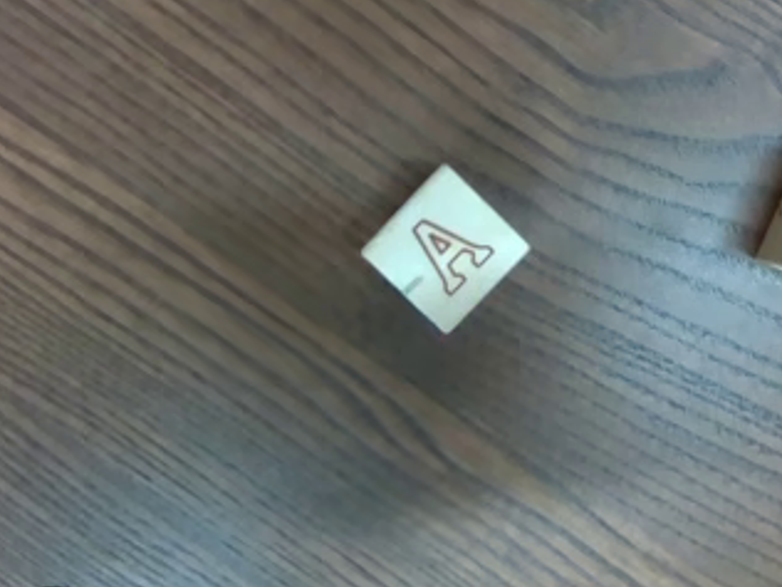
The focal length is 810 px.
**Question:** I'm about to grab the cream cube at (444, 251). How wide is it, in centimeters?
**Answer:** Something like 3.0 cm.

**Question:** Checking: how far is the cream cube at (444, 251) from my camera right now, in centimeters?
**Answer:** 19.3 cm from the camera.

